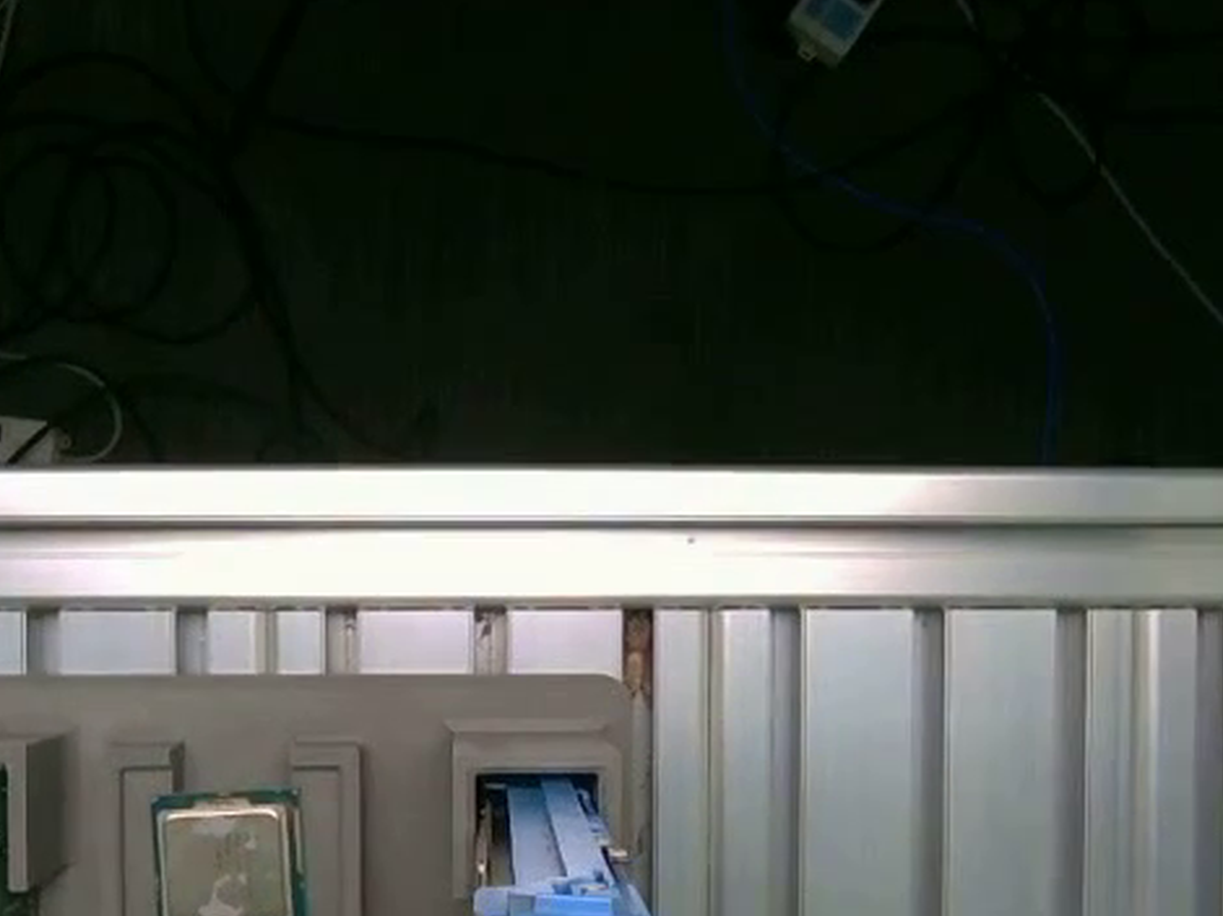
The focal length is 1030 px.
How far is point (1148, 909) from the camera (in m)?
0.282
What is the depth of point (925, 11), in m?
1.093
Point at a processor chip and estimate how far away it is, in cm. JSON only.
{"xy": [230, 847], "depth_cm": 25.5}
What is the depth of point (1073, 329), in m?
1.110
